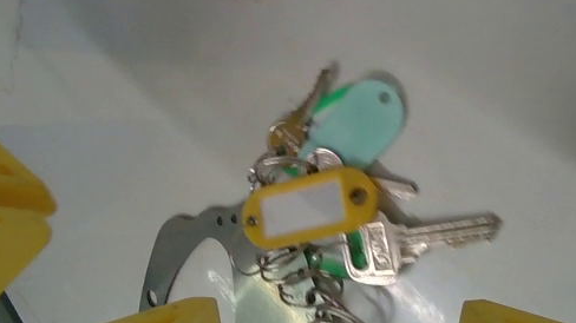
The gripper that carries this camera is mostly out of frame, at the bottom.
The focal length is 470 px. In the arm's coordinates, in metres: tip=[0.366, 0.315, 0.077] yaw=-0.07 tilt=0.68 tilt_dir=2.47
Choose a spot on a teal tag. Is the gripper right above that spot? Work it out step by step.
Teal tag: at (362, 125)
Spot straight below the gripper: (446, 247)
Gap right in the picture ≈ -0.031 m
Gap up in the picture ≈ 0.036 m
Picture right, in the arm's axes = (cos(yaw), sin(yaw)) = (cos(-0.07), sin(-0.07)) = (0.998, -0.070)
Picture up, in the arm's axes = (-sin(yaw), cos(yaw)) = (0.070, 0.998)
Move = gap right * picture right + gap up * picture up = -0.031 * (0.998, -0.070) + 0.036 * (0.070, 0.998) = (-0.028, 0.038) m
Target = tip + move = (0.366, 0.315) + (-0.028, 0.038) = (0.338, 0.353) m
Distance to move = sqrt((-0.028)^2 + 0.038^2) = 0.047 m
Lined up (within 0.02 m)? 0.047 >= 0.02, so no
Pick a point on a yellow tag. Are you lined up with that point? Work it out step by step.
Yellow tag: at (331, 202)
Spot straight below the gripper: (446, 247)
Gap right in the picture ≈ -0.037 m
Gap up in the picture ≈ 0.011 m
Picture right, in the arm's axes = (cos(yaw), sin(yaw)) = (cos(-0.07), sin(-0.07)) = (0.998, -0.070)
Picture up, in the arm's axes = (-sin(yaw), cos(yaw)) = (0.070, 0.998)
Move = gap right * picture right + gap up * picture up = -0.037 * (0.998, -0.070) + 0.011 * (0.070, 0.998) = (-0.036, 0.014) m
Target = tip + move = (0.366, 0.315) + (-0.036, 0.014) = (0.330, 0.329) m
Distance to move = sqrt((-0.036)^2 + 0.014^2) = 0.039 m
Lined up (within 0.02 m)? 0.039 >= 0.02, so no
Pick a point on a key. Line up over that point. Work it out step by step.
Key: at (286, 137)
Spot straight below the gripper: (446, 247)
Gap right in the picture ≈ -0.063 m
Gap up in the picture ≈ 0.031 m
Picture right, in the arm's axes = (cos(yaw), sin(yaw)) = (cos(-0.07), sin(-0.07)) = (0.998, -0.070)
Picture up, in the arm's axes = (-sin(yaw), cos(yaw)) = (0.070, 0.998)
Move = gap right * picture right + gap up * picture up = -0.063 * (0.998, -0.070) + 0.031 * (0.070, 0.998) = (-0.061, 0.035) m
Target = tip + move = (0.366, 0.315) + (-0.061, 0.035) = (0.305, 0.350) m
Distance to move = sqrt((-0.061)^2 + 0.035^2) = 0.070 m
Lined up before the move (within 0.02 m)? 0.070 >= 0.02, so no
